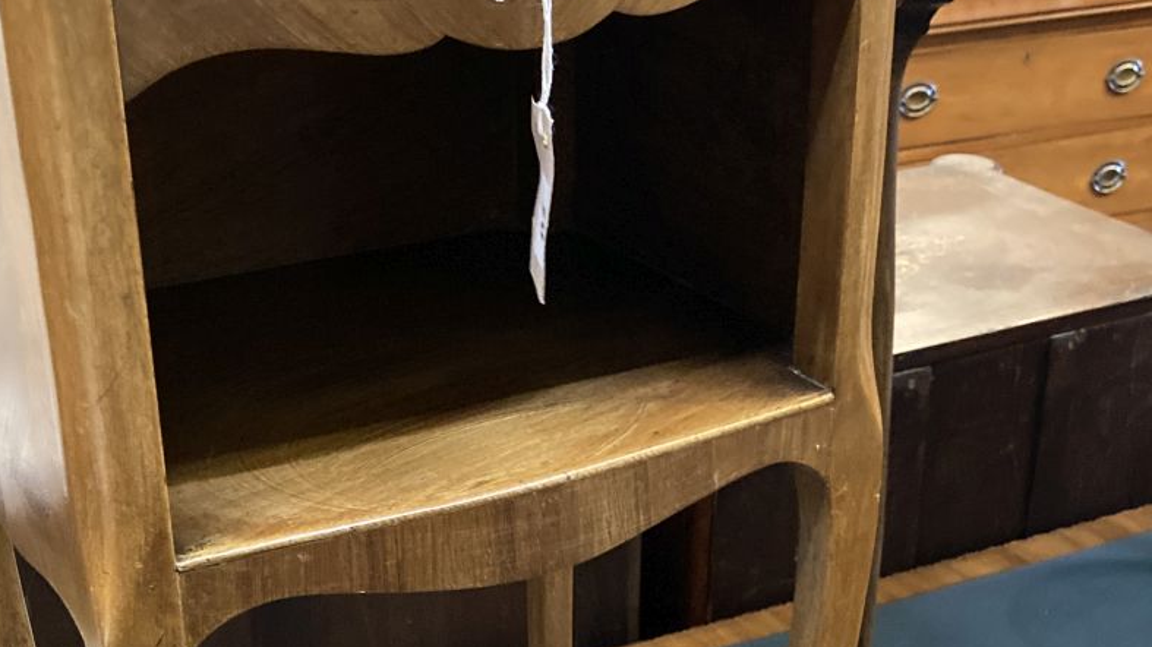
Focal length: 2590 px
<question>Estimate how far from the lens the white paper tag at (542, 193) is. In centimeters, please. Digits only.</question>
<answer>107.3</answer>
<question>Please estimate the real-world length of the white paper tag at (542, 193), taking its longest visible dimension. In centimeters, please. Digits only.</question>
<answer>8.0</answer>
